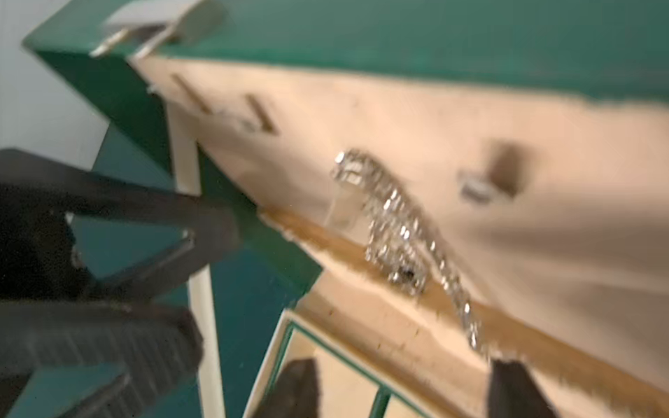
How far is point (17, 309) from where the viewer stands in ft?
0.37

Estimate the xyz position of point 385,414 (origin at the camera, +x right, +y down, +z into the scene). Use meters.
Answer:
(0.024, 0.083, 0.225)

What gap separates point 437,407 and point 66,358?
0.14 m

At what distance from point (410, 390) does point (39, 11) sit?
63.6 cm

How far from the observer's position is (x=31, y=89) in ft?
2.04

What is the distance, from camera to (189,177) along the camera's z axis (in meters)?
0.20

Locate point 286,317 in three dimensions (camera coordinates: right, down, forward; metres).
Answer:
(-0.023, 0.050, 0.259)

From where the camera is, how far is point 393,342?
0.22 m

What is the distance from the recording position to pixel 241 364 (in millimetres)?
364

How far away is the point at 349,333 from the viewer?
9.25 inches

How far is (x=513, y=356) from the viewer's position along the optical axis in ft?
0.50

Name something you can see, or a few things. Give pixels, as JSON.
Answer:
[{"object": "silvery jewelry chain", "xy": [397, 219]}]

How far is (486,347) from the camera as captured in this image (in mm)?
158

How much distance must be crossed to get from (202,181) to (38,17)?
55.1cm
